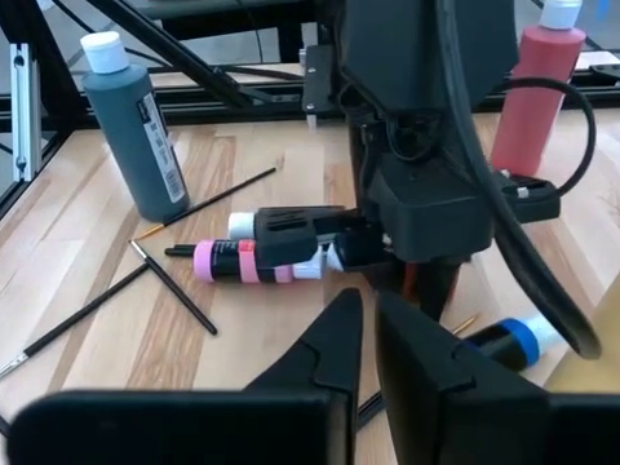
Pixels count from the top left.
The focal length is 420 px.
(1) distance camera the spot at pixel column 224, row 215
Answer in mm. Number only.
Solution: 408
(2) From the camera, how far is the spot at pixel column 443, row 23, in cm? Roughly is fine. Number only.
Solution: 14
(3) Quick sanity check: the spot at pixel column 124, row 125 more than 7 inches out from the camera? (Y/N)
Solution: Y
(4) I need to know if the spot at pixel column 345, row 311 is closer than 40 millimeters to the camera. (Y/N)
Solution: N
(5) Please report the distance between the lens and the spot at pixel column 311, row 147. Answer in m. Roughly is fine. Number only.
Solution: 0.48
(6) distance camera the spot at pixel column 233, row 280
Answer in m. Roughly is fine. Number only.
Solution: 0.35
